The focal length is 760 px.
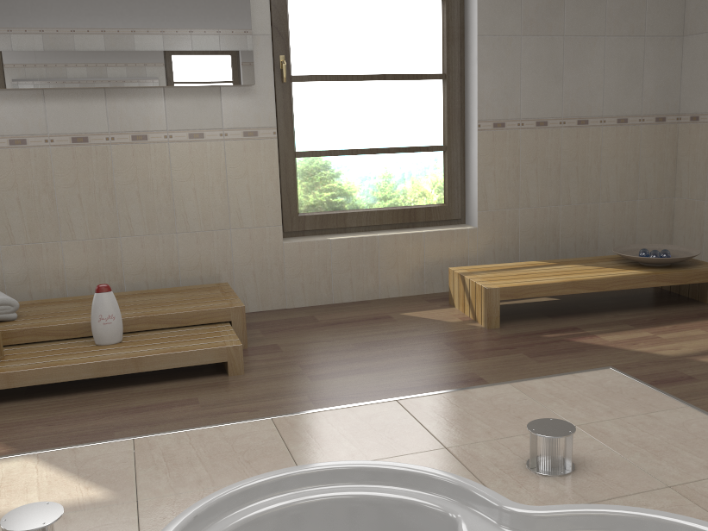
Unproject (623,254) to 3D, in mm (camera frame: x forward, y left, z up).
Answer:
(4351, -1542, 62)

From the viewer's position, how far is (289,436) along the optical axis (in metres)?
2.70

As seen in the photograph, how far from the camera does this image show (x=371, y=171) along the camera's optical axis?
15.8ft

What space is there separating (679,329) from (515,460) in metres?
1.84

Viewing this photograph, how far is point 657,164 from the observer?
5200 mm

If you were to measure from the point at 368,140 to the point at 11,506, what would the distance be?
10.2 ft

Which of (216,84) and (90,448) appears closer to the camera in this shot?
(90,448)

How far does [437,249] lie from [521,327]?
3.26 feet

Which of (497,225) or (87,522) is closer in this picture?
(87,522)

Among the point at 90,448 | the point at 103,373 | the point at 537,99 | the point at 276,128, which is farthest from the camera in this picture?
the point at 537,99

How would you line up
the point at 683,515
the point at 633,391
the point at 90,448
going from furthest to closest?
the point at 633,391 > the point at 90,448 > the point at 683,515

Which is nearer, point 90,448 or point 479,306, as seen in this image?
point 90,448

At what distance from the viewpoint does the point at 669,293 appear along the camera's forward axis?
4.63 m

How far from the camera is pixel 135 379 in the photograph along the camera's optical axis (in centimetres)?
339

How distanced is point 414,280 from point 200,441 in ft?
7.80

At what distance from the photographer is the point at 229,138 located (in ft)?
14.3

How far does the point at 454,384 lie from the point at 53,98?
2.56 meters

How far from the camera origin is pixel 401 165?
4868 millimetres

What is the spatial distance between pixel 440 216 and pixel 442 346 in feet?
4.74

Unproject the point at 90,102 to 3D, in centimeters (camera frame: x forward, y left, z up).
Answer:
(410, 139, 86)

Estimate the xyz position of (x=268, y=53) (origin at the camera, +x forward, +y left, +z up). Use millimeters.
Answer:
(4327, 476, 1187)

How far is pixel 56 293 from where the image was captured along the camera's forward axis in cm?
421

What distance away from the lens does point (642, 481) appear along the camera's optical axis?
7.42 ft
